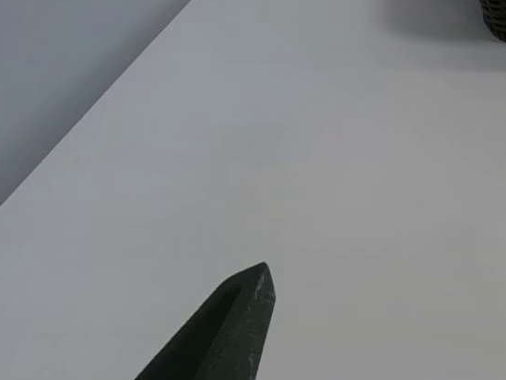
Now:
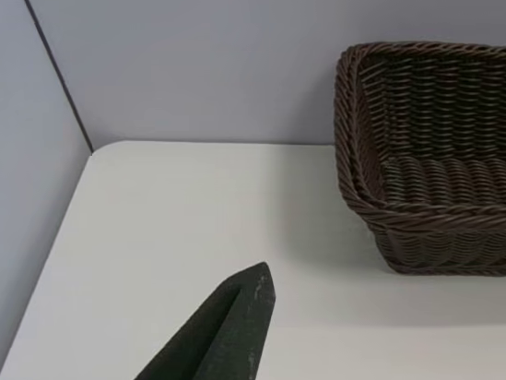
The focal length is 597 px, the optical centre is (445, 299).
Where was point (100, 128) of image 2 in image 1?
out of view
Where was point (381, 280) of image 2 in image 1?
[490, 48]
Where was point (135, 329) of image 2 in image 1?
[238, 70]
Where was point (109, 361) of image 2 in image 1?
[210, 88]
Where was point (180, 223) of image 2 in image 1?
[288, 15]
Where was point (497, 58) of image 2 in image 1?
out of view
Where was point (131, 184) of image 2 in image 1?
out of view
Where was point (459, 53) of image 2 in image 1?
out of view
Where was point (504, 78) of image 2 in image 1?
out of view
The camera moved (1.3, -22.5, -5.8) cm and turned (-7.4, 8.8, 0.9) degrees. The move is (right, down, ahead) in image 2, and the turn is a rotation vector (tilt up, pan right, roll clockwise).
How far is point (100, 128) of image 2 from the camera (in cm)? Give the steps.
Match in image 1: out of view, so can't triangulate
Estimated depth ≈ 52.2 cm
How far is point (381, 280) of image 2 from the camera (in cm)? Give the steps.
Match in image 1: (490, 48)
Lens distortion: small
Without the rotation = (490, 48) rotated by (7.4, -8.8, -0.9) degrees = (393, -49)
Parallax in y = -49 - 280 = -329 px
Pixels from centre = -49 - 299 = -348 px
Depth = (focal length × move down - pixels from centre × move ahead) / parallax = (597 × (-22.5) - (-348) × (-5.8)) / (-329) = (-13432.5 - 2018.4) / (-329) = -15450.9 / (-329) = 47.0 cm
